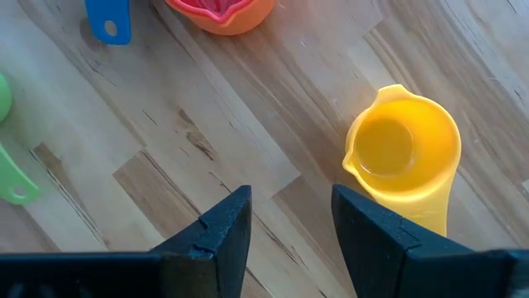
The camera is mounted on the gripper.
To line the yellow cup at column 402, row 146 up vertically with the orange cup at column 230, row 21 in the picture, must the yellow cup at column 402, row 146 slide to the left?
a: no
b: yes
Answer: b: yes
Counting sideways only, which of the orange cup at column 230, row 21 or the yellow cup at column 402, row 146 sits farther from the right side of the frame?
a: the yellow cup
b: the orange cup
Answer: b: the orange cup
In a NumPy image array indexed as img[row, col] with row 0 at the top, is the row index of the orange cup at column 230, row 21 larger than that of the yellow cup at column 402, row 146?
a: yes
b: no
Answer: b: no
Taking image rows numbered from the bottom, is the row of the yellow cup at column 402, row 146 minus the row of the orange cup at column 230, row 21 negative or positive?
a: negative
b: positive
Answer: a: negative
